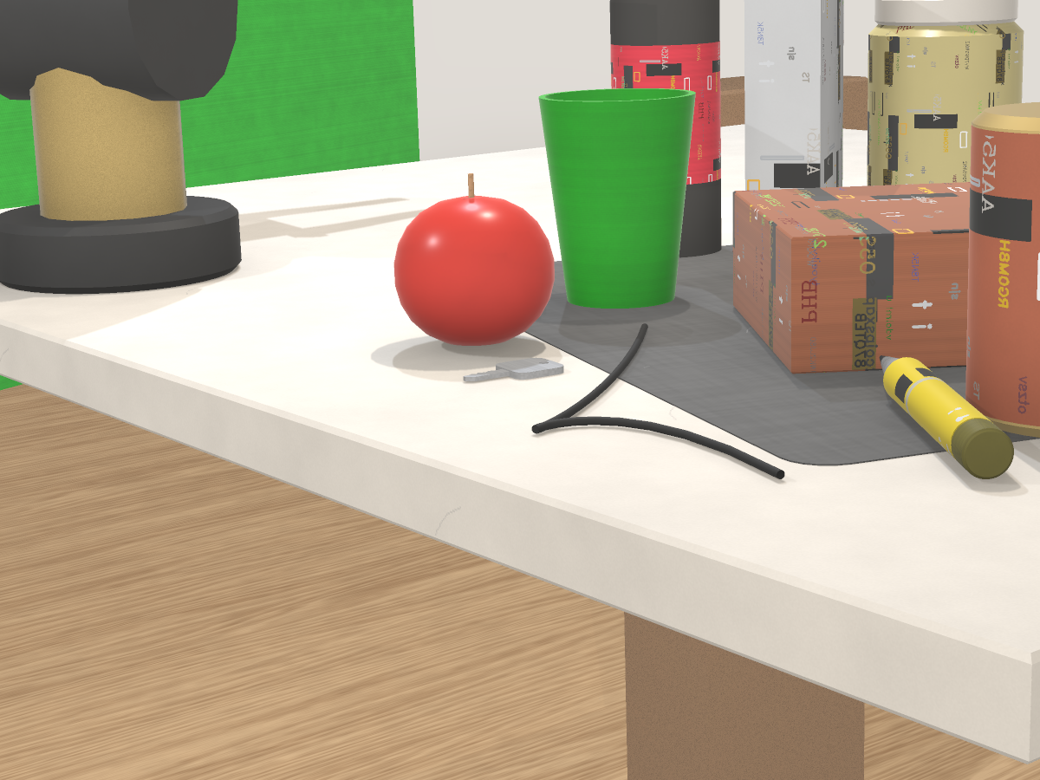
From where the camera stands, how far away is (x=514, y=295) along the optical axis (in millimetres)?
827

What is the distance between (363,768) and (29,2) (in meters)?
1.849

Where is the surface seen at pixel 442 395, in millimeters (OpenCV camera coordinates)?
(-31, 2, 769)

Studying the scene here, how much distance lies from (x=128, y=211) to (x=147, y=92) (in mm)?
64

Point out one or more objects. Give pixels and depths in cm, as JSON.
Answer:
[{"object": "cup", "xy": [619, 191], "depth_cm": 91.3}, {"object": "marker", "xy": [948, 418], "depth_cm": 64.9}]

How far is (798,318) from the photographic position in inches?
30.66

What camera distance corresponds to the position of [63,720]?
2907 millimetres

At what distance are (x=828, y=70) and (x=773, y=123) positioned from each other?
4.7 cm

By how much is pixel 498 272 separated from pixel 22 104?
4.500 metres

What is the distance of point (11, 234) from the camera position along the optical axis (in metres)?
1.026

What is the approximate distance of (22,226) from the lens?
1.025 meters

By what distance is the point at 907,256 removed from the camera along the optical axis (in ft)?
2.544

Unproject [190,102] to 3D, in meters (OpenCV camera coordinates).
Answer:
(-0.946, -0.824, 5.606)

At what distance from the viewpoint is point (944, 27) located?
996 mm

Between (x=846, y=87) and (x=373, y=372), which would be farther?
(x=846, y=87)

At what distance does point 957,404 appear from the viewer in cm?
65.6

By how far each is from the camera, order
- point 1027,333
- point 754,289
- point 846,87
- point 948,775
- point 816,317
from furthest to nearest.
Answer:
point 948,775 → point 846,87 → point 754,289 → point 816,317 → point 1027,333

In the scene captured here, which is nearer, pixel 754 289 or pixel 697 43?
pixel 754 289
